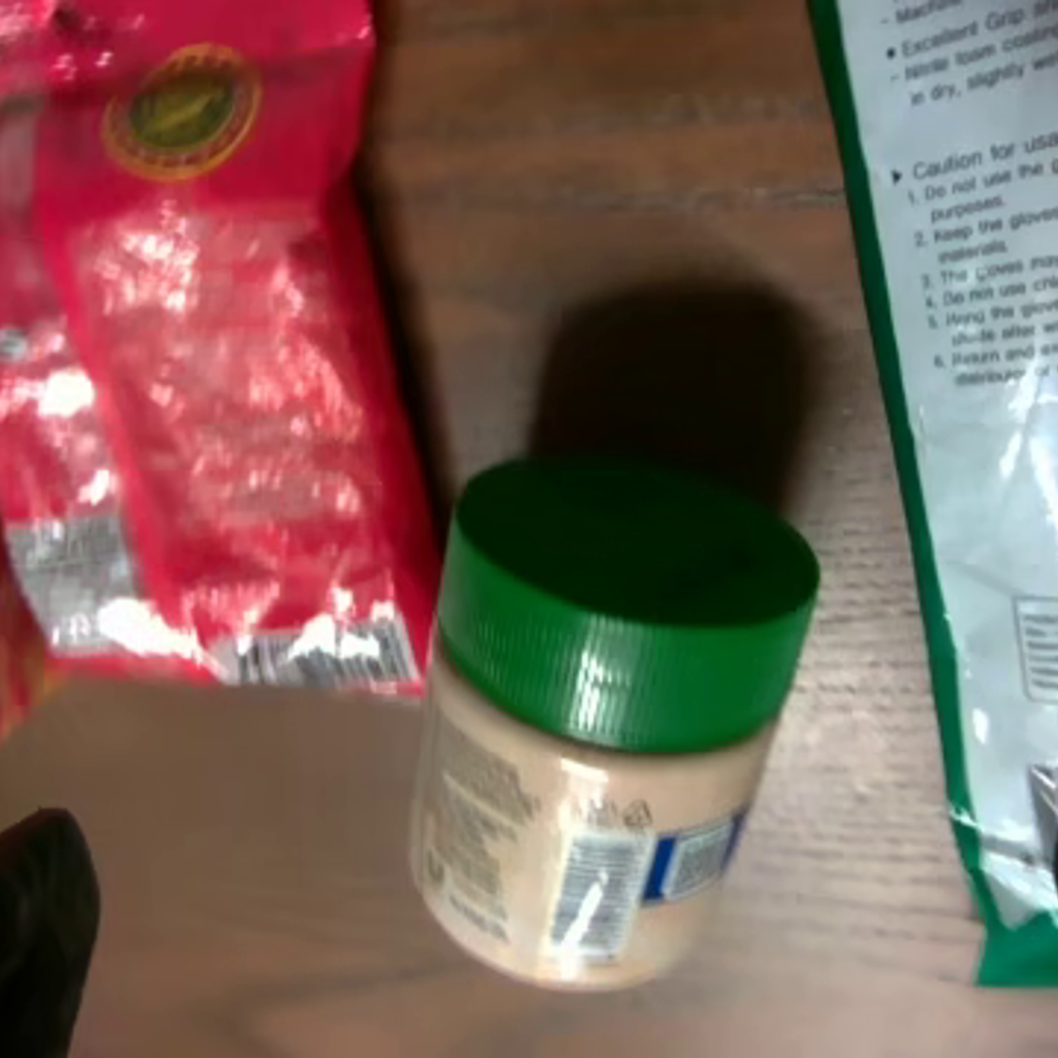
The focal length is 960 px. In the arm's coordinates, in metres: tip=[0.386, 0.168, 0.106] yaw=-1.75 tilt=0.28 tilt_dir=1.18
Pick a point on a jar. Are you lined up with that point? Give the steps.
Jar: pixel (630, 583)
Going straight down, the gripper lands at: (651, 629)
Offset right in the picture ~ -0.005 m
Offset up in the picture ~ 0.003 m
Picture right, in the arm's axes = (cos(yaw), sin(yaw)) = (cos(-1.75), sin(-1.75)) = (-0.178, -0.984)
Picture up, in the arm's axes = (-sin(yaw), cos(yaw)) = (0.984, -0.178)
Move = offset right * picture right + offset up * picture up = -0.005 * (-0.178, -0.984) + 0.003 * (0.984, -0.178) = (0.004, 0.004) m
Goal = tip + move = (0.386, 0.168) + (0.004, 0.004) = (0.390, 0.172) m
Distance to move = sqrt(0.004**2 + 0.004**2) = 0.006 m
Lined up (within 0.02 m)? 0.006 < 0.02, so yes
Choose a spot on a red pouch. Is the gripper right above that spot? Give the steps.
Red pouch: pixel (101, 145)
Going straight down, the gripper lands at: (651, 629)
Offset right in the picture ~ -0.107 m
Offset up in the picture ~ 0.068 m
Picture right, in the arm's axes = (cos(yaw), sin(yaw)) = (cos(-1.75), sin(-1.75)) = (-0.178, -0.984)
Picture up, in the arm's axes = (-sin(yaw), cos(yaw)) = (0.984, -0.178)
Move = offset right * picture right + offset up * picture up = -0.107 * (-0.178, -0.984) + 0.068 * (0.984, -0.178) = (0.086, 0.093) m
Goal = tip + move = (0.386, 0.168) + (0.086, 0.093) = (0.472, 0.261) m
Distance to move = sqrt(0.086**2 + 0.093**2) = 0.127 m
Lined up (within 0.02 m)? 0.127 >= 0.02, so no
